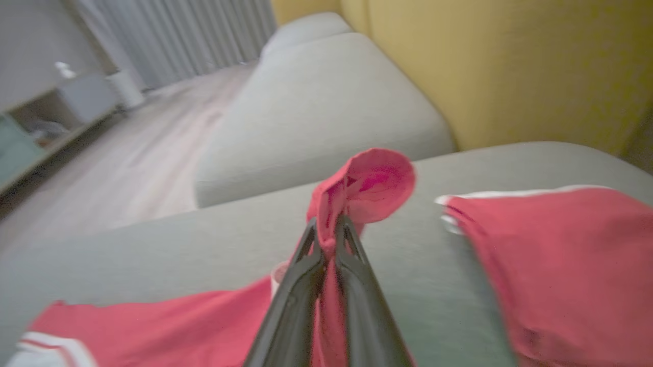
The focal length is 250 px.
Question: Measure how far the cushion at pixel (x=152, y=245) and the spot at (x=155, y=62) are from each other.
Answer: ~3.82 meters

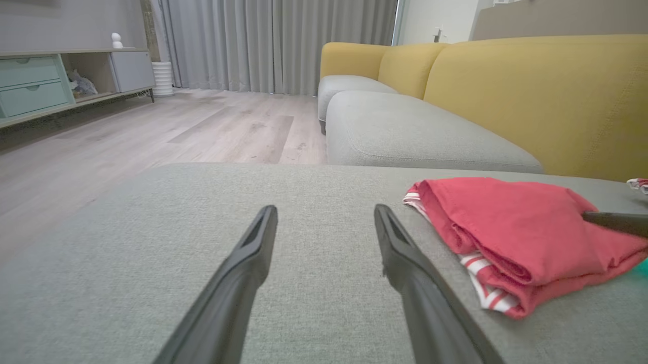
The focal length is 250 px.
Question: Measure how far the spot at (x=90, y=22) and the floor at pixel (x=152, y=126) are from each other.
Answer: ~1.25 meters

